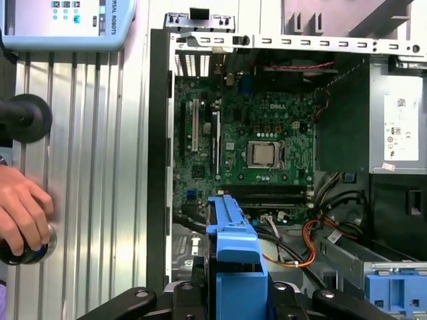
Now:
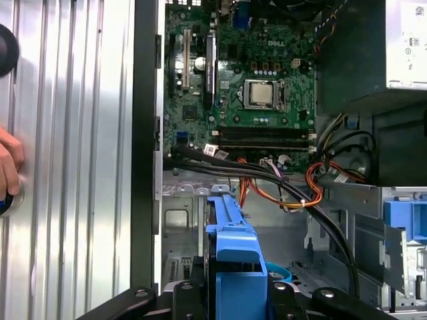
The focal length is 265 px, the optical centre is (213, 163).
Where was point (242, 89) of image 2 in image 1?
[246, 149]
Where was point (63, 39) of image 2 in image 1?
[88, 105]
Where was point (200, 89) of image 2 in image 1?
[208, 150]
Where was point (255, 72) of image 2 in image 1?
[258, 134]
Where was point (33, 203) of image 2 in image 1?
[64, 247]
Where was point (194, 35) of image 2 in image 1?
[202, 103]
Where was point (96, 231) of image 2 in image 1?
[117, 272]
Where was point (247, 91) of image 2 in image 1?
[250, 152]
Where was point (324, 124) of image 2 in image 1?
[323, 178]
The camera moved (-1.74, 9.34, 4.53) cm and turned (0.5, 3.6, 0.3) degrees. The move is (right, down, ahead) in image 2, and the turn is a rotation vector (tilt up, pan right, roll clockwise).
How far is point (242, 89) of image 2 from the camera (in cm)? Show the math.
In image 1: (246, 149)
Lens distortion: small
With the camera's turn undone = (246, 149) rotated by (-0.5, -3.6, -0.3) degrees = (229, 151)
Shift in y = 151 − 89 = 62 px
Pixels from centre = 151 − 163 = -12 px
Depth = (focal length × move down − pixels from centre × move ahead) / shift = (265 × 9.34 − (-12) × 4.53) / 62 = (2475.1 − (-54.36)) / 62 = 2529.46 / 62 = 40.8 cm
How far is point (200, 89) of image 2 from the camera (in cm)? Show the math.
In image 1: (208, 150)
Lens distortion: small
With the camera's turn undone = (208, 150) rotated by (-0.5, -3.6, -0.3) degrees = (191, 152)
Shift in y = 152 − 89 = 63 px
Pixels from centre = 152 − 163 = -11 px
Depth = (focal length × move down − pixels from centre × move ahead) / shift = (265 × 9.34 − (-11) × 4.53) / 63 = (2475.1 − (-49.83)) / 63 = 2524.93 / 63 = 40.1 cm
